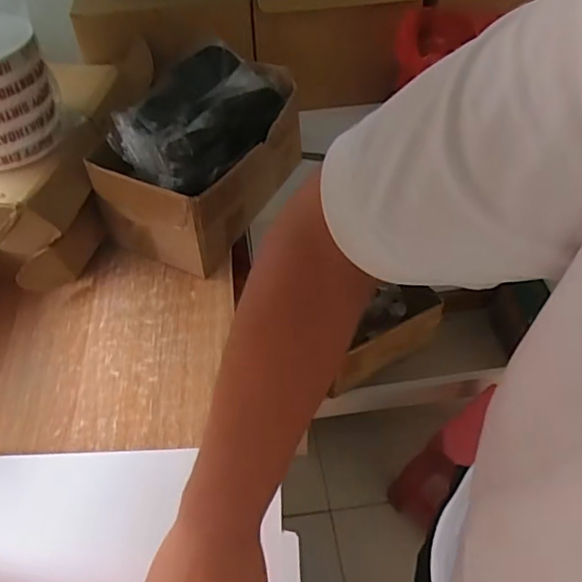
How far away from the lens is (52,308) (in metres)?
0.604

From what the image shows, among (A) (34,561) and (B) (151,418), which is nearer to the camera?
(A) (34,561)

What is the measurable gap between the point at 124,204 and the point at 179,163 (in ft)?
0.252

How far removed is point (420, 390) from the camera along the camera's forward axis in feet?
4.156

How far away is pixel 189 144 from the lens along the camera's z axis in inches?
23.19

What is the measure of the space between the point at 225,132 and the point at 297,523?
94.6cm

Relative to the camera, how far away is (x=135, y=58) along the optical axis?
2.388ft

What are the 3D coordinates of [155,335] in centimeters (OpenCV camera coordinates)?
(-14.8, 4.8, 58.4)

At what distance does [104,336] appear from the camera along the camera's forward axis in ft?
1.924

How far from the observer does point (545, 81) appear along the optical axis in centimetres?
19.0

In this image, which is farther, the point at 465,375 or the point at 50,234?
the point at 465,375

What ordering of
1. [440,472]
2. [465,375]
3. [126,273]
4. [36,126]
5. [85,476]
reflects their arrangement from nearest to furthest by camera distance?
[85,476], [36,126], [126,273], [440,472], [465,375]

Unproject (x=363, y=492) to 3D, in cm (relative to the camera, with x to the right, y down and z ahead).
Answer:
(18.0, 49.8, 133.7)

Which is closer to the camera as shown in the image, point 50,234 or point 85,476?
point 85,476

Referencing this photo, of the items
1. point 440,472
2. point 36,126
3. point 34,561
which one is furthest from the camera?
point 440,472

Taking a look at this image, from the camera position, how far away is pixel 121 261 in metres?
0.658

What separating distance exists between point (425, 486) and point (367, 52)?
83.1cm

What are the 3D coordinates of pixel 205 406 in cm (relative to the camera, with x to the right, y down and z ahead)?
(-8.5, 11.3, 52.9)

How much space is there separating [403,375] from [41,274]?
2.856 ft

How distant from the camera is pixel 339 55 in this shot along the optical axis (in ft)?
2.817

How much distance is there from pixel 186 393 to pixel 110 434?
0.080 meters

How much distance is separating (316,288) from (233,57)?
517 millimetres

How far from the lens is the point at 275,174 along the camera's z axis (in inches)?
28.03
